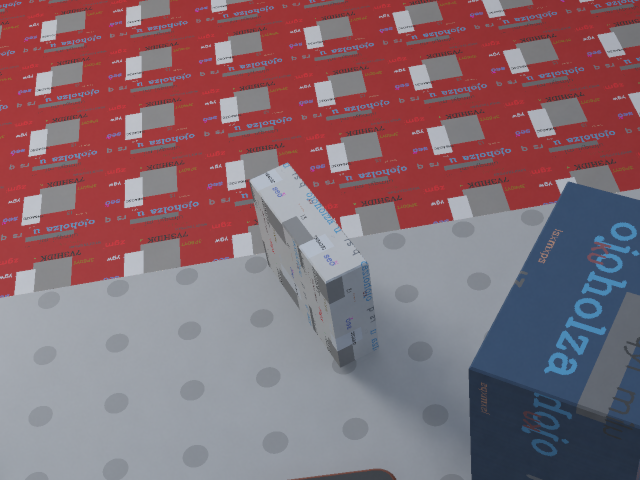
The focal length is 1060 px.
Q1. What is the depth value of the point at <3, 185> in inches? Digits only.
A1. 82.3

Q2. which one closer to camera, the point at <109, 72> or the box at pixel <316, 264>?
A2. box at pixel <316, 264>

Q3. Depth estimate for the point at <638, 272>, please. Measure in inches. Digits only.
A3. 15.2

Q4. I want the one farther from the camera, the point at <337, 359> or the point at <473, 79>.
A4. point at <473, 79>

Q5. how far apart the box at pixel <316, 264> and the point at <473, 79>
Measure in inches. Digits only.
A5. 65.8

Q6. Is the point at <264, 235> at less than 50 inches from the camera? Write 1 for yes and 0 for no.
A6. 1

Q7. Guess how far the point at <287, 234> is from the lens. Measure in inches. Digits only.
A7. 22.0

Q8. If you measured straight from the point at <3, 185> to the point at <264, 235> with a ruler, what would you get in inches? Digits only.
A8. 62.8

